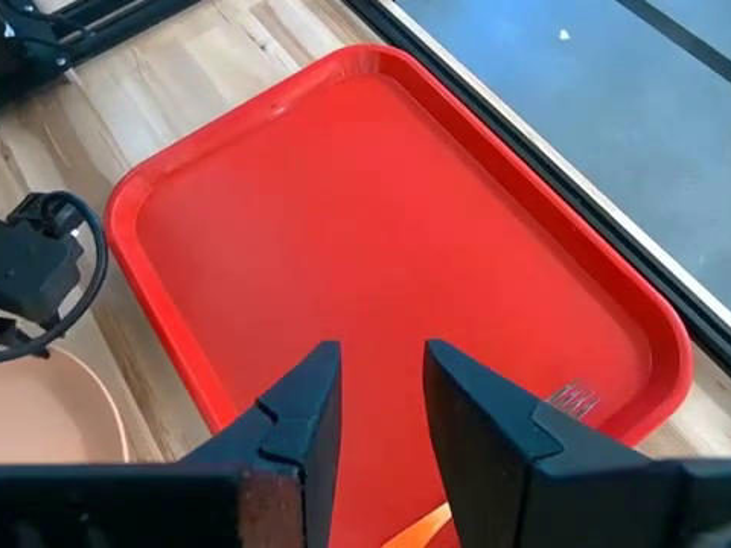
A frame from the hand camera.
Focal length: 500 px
Could you check if the spot at (424, 305) is closer to the camera than 1000 millimeters?
Yes

Of the spot at (602, 274) and the spot at (86, 305), which one is farther from the camera?
spot at (602, 274)

Is the gap between the camera and the spot at (344, 26) smaller than 1000 millimeters?
Yes

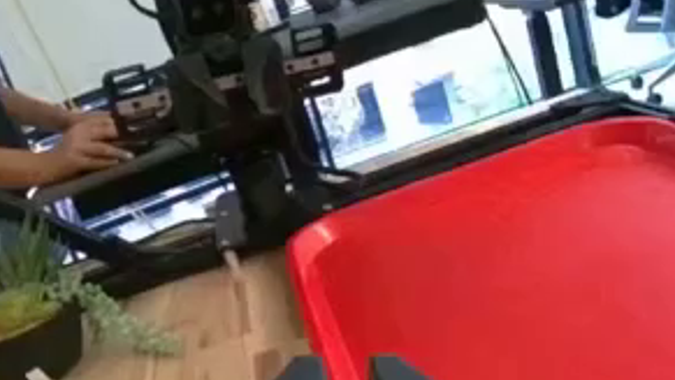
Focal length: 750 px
Could you check if the spot at (295, 75) is closer to the camera than 410 millimeters?
No

Is the gap between the camera and the spot at (652, 56) smaller than 2000 millimeters?
No

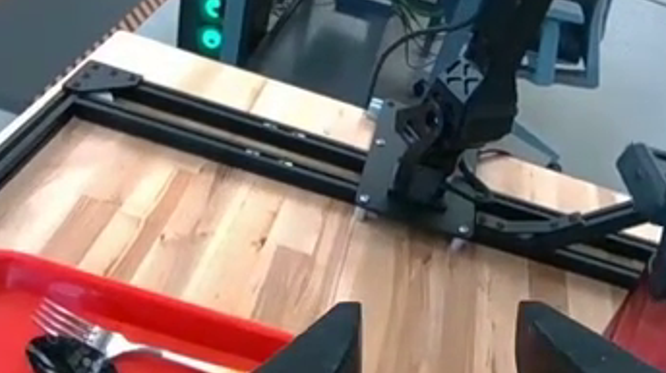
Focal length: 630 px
Could you check if the spot at (481, 302) is closer to the camera than 1000 millimeters?
Yes

Is the gap between the camera and the spot at (471, 196) smaller than 500 millimeters?
No

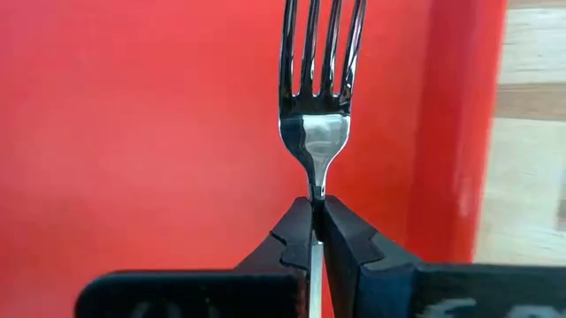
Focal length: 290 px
Could you check if the spot at (87, 58) is closer to the camera than 300 millimeters?
Yes

Is the gap between the camera and the spot at (183, 27) smaller than 200 millimeters?
Yes

